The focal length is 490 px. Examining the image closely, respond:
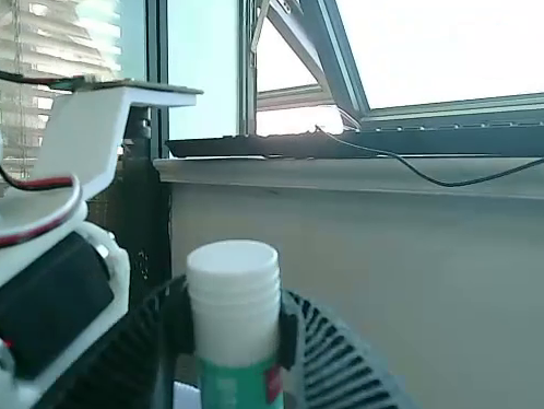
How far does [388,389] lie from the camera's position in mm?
89

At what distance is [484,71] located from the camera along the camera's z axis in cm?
75.3

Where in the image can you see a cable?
(452, 184)

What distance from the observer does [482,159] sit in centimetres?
36.4

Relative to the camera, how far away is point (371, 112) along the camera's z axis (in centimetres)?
89.7

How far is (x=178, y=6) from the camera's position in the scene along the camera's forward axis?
0.739 metres

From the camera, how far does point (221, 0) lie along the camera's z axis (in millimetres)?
799

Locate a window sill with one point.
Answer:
(379, 162)

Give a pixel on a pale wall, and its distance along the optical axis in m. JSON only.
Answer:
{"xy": [445, 300], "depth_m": 0.432}

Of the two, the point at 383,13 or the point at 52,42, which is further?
the point at 383,13

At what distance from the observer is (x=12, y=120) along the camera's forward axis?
0.603 meters

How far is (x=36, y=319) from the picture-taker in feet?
0.403

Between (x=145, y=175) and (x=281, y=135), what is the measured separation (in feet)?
0.892

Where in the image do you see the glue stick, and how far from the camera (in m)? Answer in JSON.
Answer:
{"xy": [239, 398], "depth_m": 0.114}

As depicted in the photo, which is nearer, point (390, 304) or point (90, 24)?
point (390, 304)

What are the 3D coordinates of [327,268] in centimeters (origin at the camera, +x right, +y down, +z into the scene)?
(5.7, 6.6, 51.3)

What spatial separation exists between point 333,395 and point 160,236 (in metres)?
0.643

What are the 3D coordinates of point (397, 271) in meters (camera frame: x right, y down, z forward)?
(0.116, 0.062, 0.460)

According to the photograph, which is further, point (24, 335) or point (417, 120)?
point (417, 120)

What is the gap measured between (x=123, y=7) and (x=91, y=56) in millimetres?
92

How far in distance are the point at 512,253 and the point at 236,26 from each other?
60.1 centimetres
